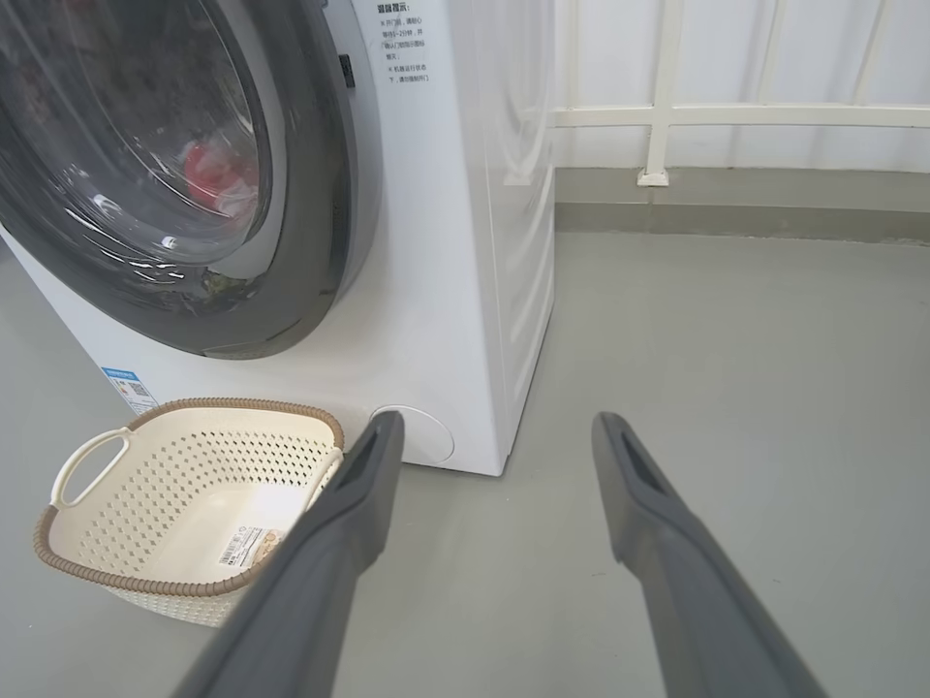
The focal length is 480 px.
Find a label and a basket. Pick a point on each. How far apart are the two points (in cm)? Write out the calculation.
Label: at (252, 541), depth ~ 55.8 cm
Basket: at (170, 529), depth ~ 58.1 cm
Offset in the image plane ~ 11.5 cm
Depth offset = 58.1 - 55.8 = 2.3 cm
Distance = sqrt(offset in the image plane**2 + depth offset**2) = sqrt(11.5**2 + 2.3**2) = 11.7 cm
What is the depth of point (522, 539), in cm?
52.6
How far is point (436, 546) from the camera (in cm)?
53.2
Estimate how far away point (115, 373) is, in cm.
65.4
